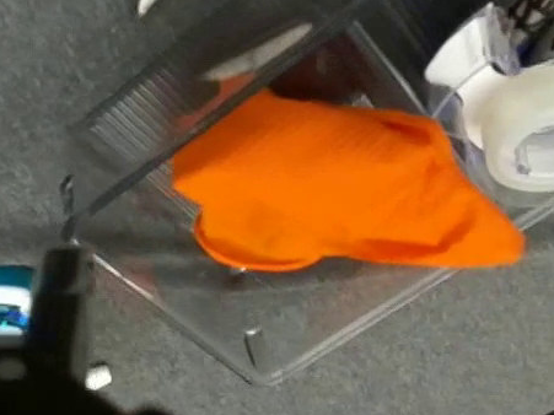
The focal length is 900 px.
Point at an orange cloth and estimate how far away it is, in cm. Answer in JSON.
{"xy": [318, 179], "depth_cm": 27.1}
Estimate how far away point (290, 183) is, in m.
0.27
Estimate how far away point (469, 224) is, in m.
0.29
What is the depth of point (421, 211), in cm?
28.5
